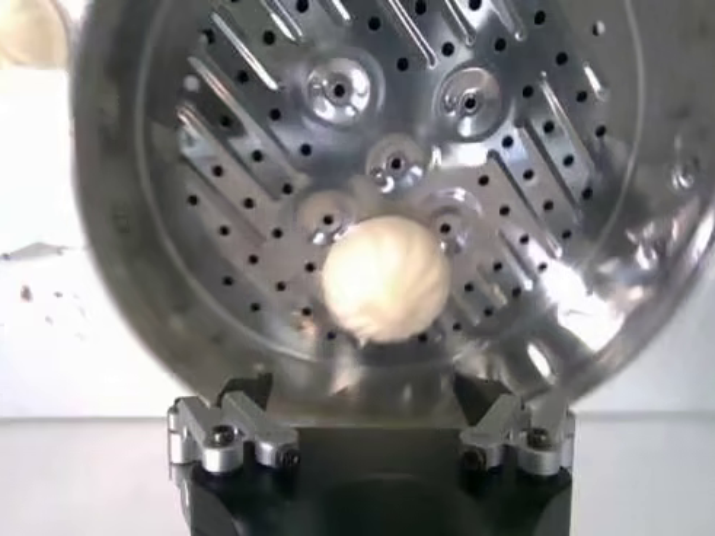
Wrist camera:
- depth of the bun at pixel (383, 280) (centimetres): 26.2
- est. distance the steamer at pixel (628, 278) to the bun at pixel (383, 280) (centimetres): 13.6
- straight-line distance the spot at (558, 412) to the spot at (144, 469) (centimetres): 42.8
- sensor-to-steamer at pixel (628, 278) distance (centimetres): 26.8
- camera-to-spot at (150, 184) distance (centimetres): 26.2
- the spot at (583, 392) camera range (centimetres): 26.7
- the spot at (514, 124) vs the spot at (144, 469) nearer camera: spot at (514, 124)
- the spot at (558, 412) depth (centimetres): 16.8
